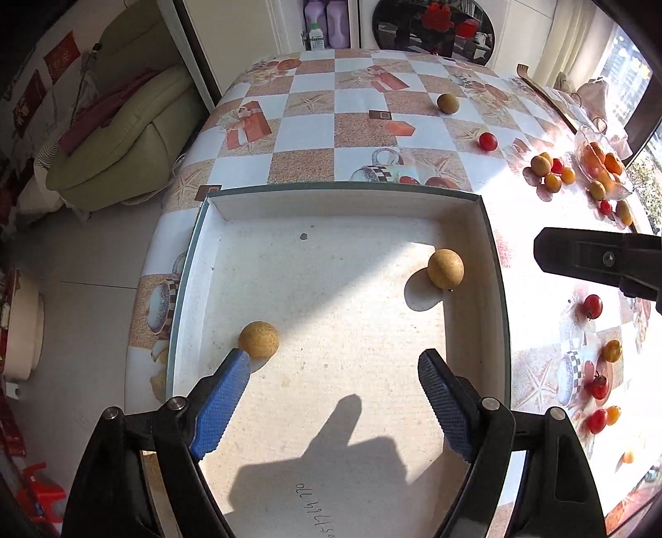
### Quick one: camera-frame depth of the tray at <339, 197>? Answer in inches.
Roughly 7 inches from the viewpoint.

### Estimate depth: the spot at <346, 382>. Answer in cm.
Estimated at 15 centimeters.

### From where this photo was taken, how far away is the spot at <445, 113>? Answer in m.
About 0.24 meters.

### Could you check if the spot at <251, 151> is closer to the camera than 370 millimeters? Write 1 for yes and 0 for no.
1

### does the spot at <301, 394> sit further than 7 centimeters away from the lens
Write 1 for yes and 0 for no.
1

